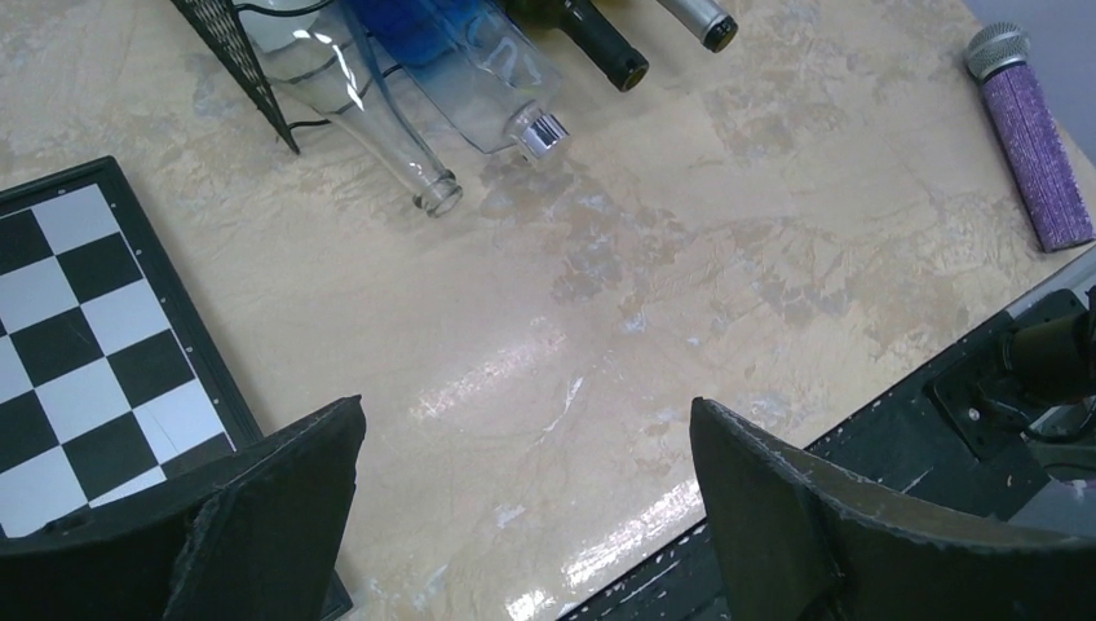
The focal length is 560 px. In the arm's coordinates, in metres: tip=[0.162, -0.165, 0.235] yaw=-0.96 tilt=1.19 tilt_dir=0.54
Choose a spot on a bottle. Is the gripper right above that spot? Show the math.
Bottle: pixel (626, 61)
Where the gripper would land: (473, 468)
Error right in the image: about 0.093 m
Error up in the image: about 0.289 m
Image right, in the arm's axes = (cos(yaw), sin(yaw)) = (cos(-0.96), sin(-0.96)) = (0.574, -0.819)
Image up, in the arm's axes = (-sin(yaw), cos(yaw)) = (0.819, 0.574)
Move = error right * image right + error up * image up = 0.093 * (0.574, -0.819) + 0.289 * (0.819, 0.574) = (0.290, 0.090) m
New position = tip + move = (0.162, -0.165) + (0.290, 0.090) = (0.452, -0.075) m
Length of the move = sqrt(0.290^2 + 0.090^2) = 0.304 m
Lined up (within 0.02 m)? 0.304 >= 0.02, so no
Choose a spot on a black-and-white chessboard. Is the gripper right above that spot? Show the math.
Black-and-white chessboard: pixel (119, 417)
Where the gripper would land: (473, 468)
Error right in the image: about -0.198 m
Error up in the image: about 0.020 m
Image right, in the arm's axes = (cos(yaw), sin(yaw)) = (cos(-0.96), sin(-0.96)) = (0.574, -0.819)
Image up, in the arm's axes = (-sin(yaw), cos(yaw)) = (0.819, 0.574)
Move = error right * image right + error up * image up = -0.198 * (0.574, -0.819) + 0.020 * (0.819, 0.574) = (-0.097, 0.174) m
New position = tip + move = (0.162, -0.165) + (-0.097, 0.174) = (0.065, 0.009) m
Length of the move = sqrt((-0.097)^2 + 0.174^2) = 0.199 m
Lined up (within 0.02 m)? 0.199 >= 0.02, so no
